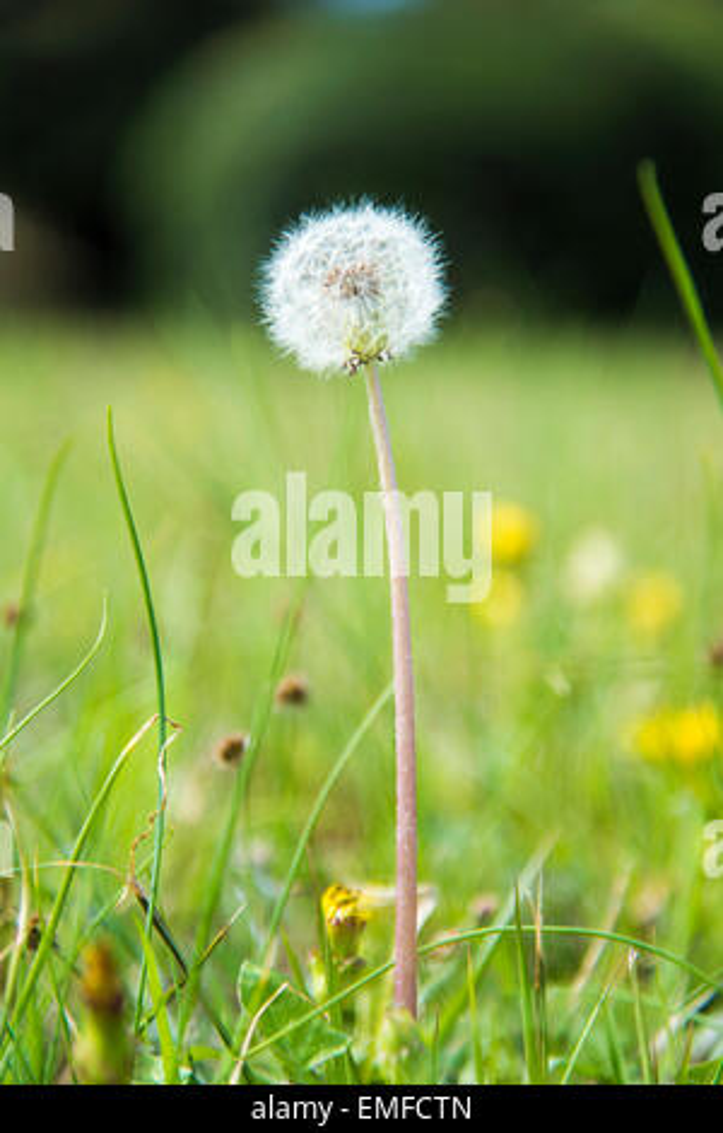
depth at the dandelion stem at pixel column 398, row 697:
379mm.
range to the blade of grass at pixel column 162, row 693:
402mm.
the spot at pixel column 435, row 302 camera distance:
399mm.
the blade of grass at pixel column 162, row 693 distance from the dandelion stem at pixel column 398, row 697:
58mm.
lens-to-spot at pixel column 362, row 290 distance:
393mm.
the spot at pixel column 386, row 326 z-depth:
388mm.
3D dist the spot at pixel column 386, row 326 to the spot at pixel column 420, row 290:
17mm.
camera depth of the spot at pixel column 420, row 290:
399mm.
